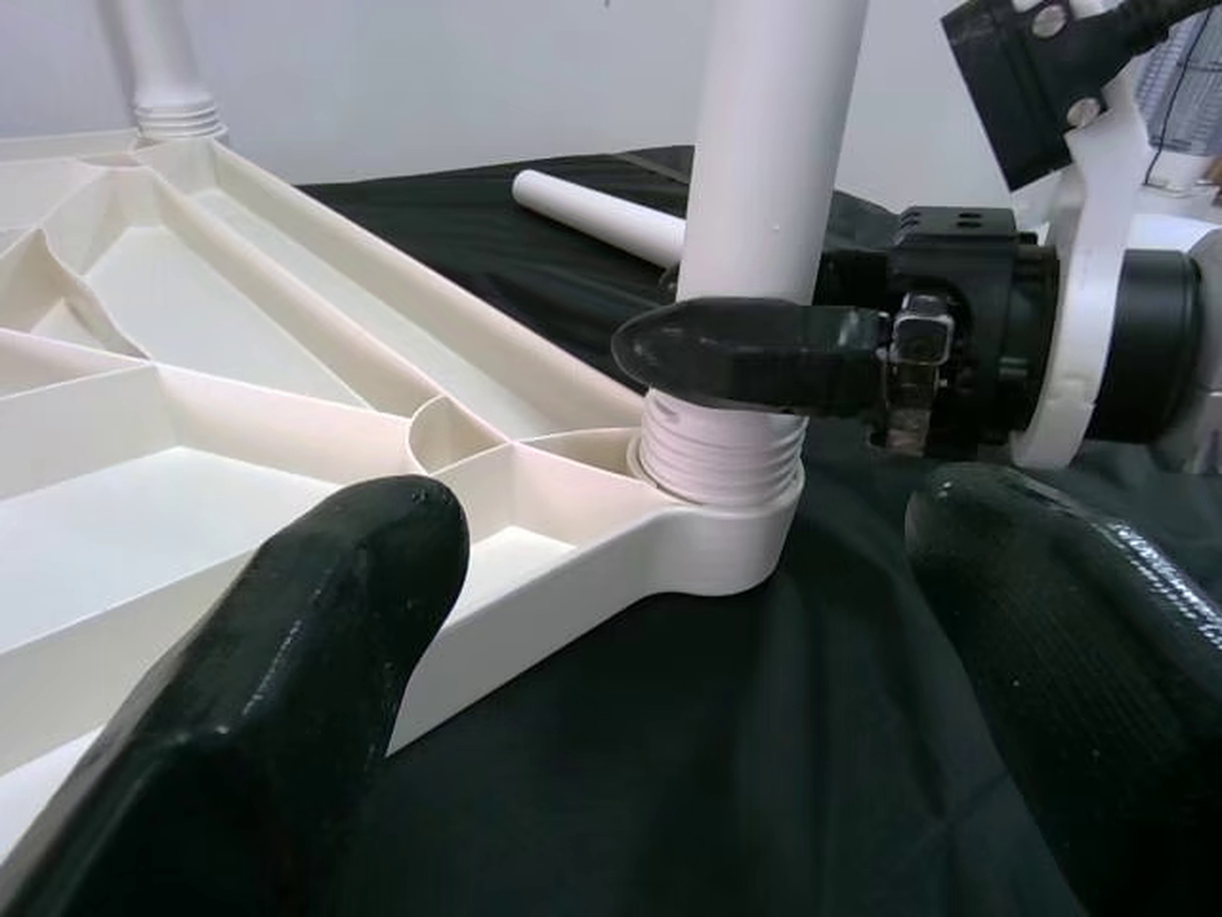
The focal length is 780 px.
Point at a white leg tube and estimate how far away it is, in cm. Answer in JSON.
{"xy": [172, 100], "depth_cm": 43.3}
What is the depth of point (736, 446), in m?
0.20
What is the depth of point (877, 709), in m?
0.18
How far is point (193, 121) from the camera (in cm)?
44.0
